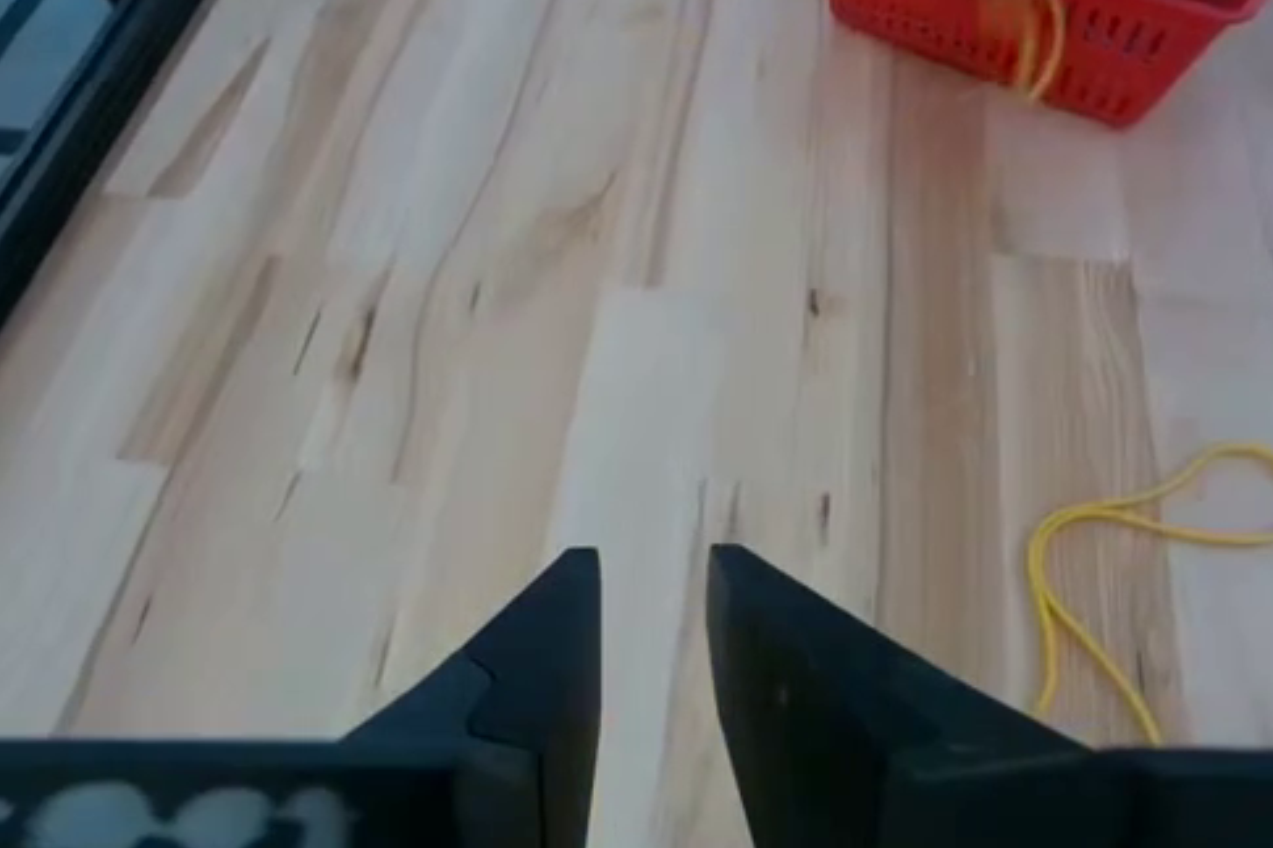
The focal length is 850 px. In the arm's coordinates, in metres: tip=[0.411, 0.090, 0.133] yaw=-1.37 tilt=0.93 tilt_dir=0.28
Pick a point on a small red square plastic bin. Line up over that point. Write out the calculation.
Small red square plastic bin: at (1140, 24)
Going straight down, the gripper lands at: (680, 790)
Error right in the picture ≈ 0.164 m
Error up in the picture ≈ 0.218 m
Picture right, in the arm's axes = (cos(yaw), sin(yaw)) = (cos(-1.37), sin(-1.37)) = (0.199, -0.980)
Picture up, in the arm's axes = (-sin(yaw), cos(yaw)) = (0.980, 0.199)
Move = error right × picture right + error up × picture up = 0.164 × (0.199, -0.980) + 0.218 × (0.980, 0.199) = (0.246, -0.117) m
New position = tip + move = (0.411, 0.090) + (0.246, -0.117) = (0.657, -0.027) m
Distance to move = √(0.246² + (-0.117)²) = 0.272 m
Lined up to begin with (within 0.02 m)? 0.272 ≥ 0.02, so no
